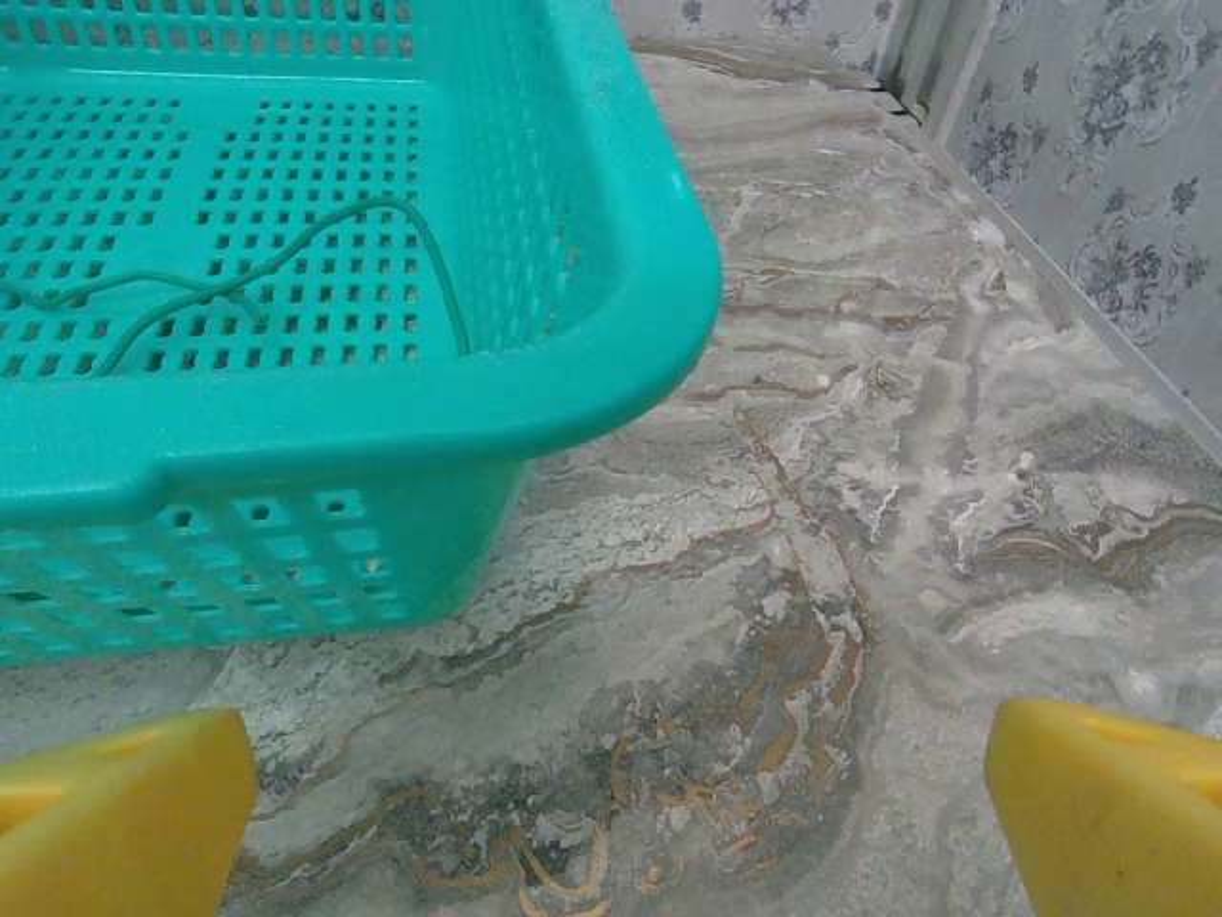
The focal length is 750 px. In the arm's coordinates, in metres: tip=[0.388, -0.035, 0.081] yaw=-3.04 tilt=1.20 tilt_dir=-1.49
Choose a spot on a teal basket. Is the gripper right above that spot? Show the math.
Teal basket: pixel (270, 440)
Where the gripper would land: (604, 881)
Offset right in the picture: about -0.035 m
Offset up in the picture: about 0.012 m
Picture right, in the arm's axes = (cos(yaw), sin(yaw)) = (cos(-3.04), sin(-3.04)) = (-0.995, -0.101)
Picture up, in the arm's axes = (-sin(yaw), cos(yaw)) = (0.101, -0.995)
Move = offset right * picture right + offset up * picture up = -0.035 * (-0.995, -0.101) + 0.012 * (0.101, -0.995) = (0.036, -0.008) m
Goal = tip + move = (0.388, -0.035) + (0.036, -0.008) = (0.424, -0.043) m
Length of the move = sqrt(0.036^2 + (-0.008)^2) = 0.037 m
Lined up (within 0.02 m)? 0.037 >= 0.02, so no
